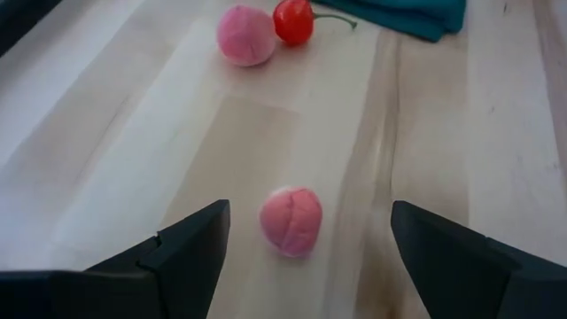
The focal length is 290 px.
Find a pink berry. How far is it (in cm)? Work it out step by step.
Position in the image: (291, 221)
Edges: (291, 188), (291, 256)
Size in the image = 256 - 188 = 68 px
Physical size: about 2.8 cm
Distance = focal length * physical size / size in the image = 290 * 2.8 / 68 = 11.9 cm
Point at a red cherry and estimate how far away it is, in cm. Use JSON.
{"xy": [294, 20], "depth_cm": 16.8}
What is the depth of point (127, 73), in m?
0.170
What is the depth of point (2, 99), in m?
0.159
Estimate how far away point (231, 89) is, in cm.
16.4
